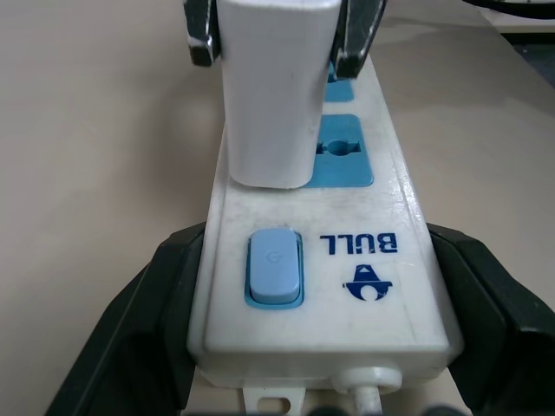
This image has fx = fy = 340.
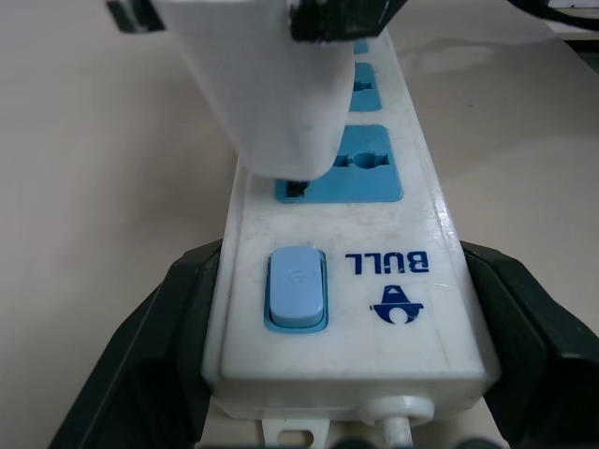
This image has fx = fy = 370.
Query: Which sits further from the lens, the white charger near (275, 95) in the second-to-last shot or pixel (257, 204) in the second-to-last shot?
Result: Ranking pixel (257, 204) in the second-to-last shot and the white charger near (275, 95) in the second-to-last shot by depth, the farther comes out as pixel (257, 204) in the second-to-last shot.
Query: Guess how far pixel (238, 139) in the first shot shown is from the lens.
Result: Pixel (238, 139) in the first shot shown has a depth from the camera of 8.3 centimetres.
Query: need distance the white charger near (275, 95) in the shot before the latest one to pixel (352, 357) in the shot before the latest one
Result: Measured in 3D, the distance from the white charger near (275, 95) in the shot before the latest one to pixel (352, 357) in the shot before the latest one is 5.6 centimetres.
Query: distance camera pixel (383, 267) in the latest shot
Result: Measured from the camera, pixel (383, 267) in the latest shot is 8.0 centimetres away.
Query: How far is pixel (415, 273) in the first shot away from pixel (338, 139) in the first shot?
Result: Pixel (338, 139) in the first shot lies at a distance from pixel (415, 273) in the first shot of about 4.9 centimetres.
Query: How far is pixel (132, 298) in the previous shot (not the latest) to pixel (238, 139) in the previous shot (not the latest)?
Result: The 3D distance between pixel (132, 298) in the previous shot (not the latest) and pixel (238, 139) in the previous shot (not the latest) comes to 4.3 centimetres.
